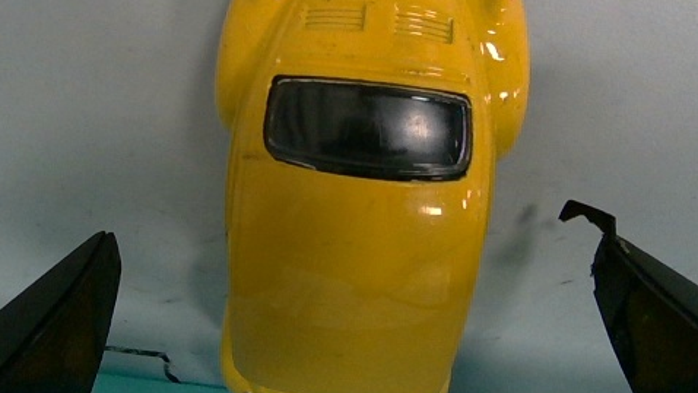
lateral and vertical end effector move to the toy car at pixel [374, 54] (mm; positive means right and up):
[2, 39]
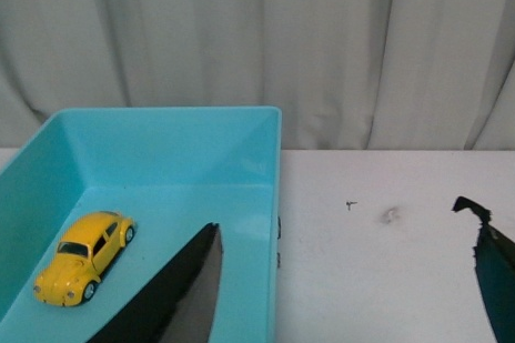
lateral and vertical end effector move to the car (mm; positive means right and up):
[-191, -208]
